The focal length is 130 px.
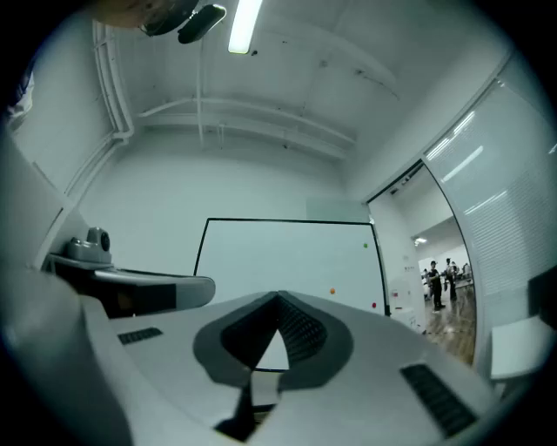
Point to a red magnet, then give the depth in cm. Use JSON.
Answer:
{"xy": [375, 306], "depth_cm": 59.9}

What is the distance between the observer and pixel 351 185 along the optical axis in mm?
1926

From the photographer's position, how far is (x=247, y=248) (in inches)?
30.14

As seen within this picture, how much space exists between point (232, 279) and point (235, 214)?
84.8cm

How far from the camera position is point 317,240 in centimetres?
78.9

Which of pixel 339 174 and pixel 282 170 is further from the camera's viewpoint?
pixel 339 174

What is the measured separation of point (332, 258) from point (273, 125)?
1.968 meters

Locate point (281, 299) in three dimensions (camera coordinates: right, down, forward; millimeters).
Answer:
(3, 58, 95)

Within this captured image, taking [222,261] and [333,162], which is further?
[333,162]

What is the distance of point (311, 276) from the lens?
0.695 m

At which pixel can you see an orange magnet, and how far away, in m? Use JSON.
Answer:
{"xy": [332, 291], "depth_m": 0.656}

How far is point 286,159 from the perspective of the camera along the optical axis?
2.018 m

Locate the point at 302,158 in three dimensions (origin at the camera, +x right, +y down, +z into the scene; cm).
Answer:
(43.1, -120.6, 215.8)

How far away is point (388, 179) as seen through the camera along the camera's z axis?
1.263 meters

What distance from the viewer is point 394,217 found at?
2332mm

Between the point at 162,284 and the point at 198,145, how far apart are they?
2.326 metres

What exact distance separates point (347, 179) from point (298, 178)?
0.873 m

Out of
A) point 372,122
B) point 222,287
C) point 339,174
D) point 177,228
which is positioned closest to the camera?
point 222,287

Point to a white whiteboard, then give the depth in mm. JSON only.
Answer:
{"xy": [278, 262], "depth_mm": 730}

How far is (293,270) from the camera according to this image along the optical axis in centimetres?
71.1

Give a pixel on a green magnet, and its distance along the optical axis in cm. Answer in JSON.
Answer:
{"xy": [365, 246], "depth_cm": 76.8}
